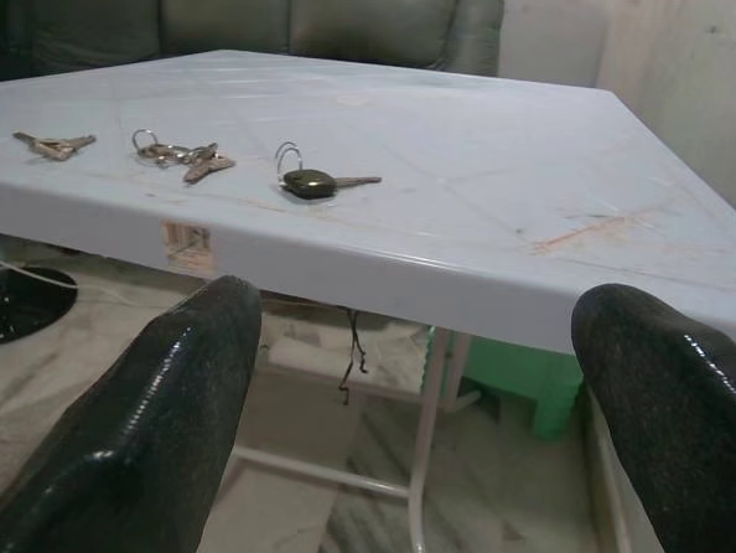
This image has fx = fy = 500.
is the camera less than 40 millimetres away from the spot at 224,438
(Y/N)
N
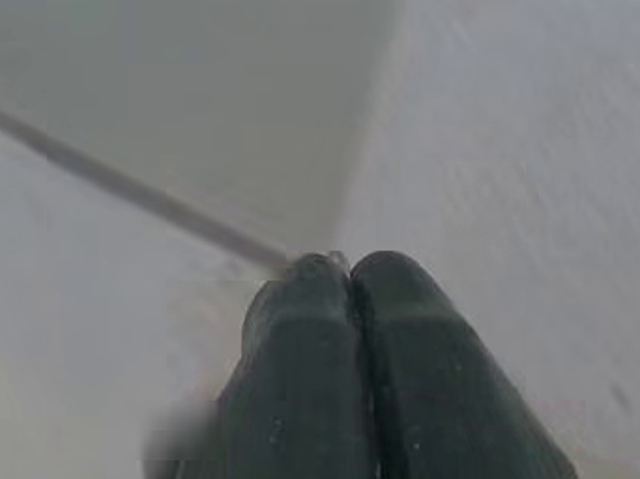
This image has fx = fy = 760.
is the camera less than 200 millimetres away from the spot at 292,275
(Y/N)
Y
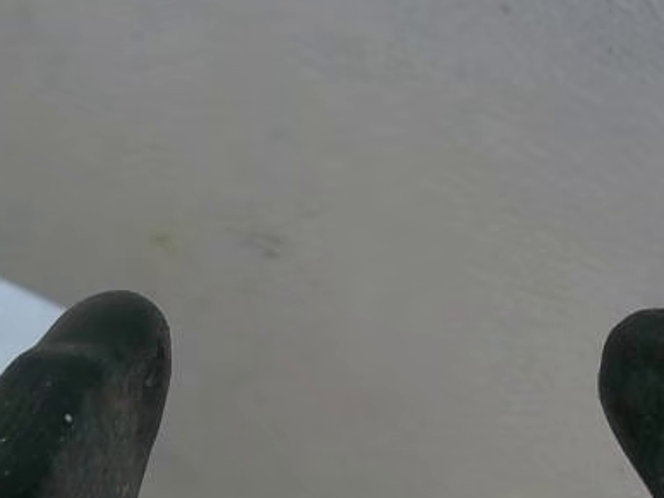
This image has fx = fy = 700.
is the camera less than 250 millimetres away from the spot at 604,400
(Y/N)
Y
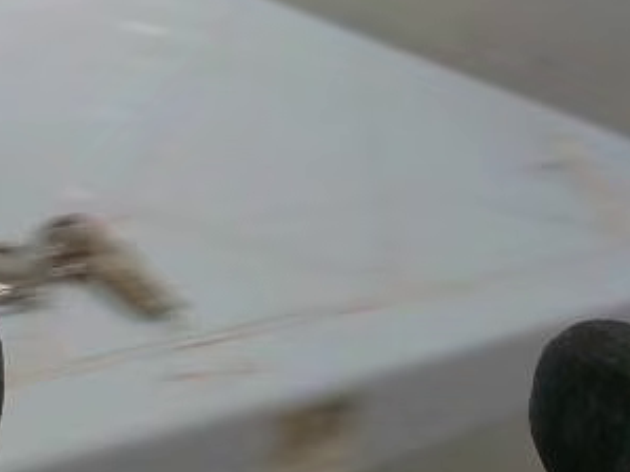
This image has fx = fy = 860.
is the camera less than 400 millimetres away from the spot at 116,304
(Y/N)
Y
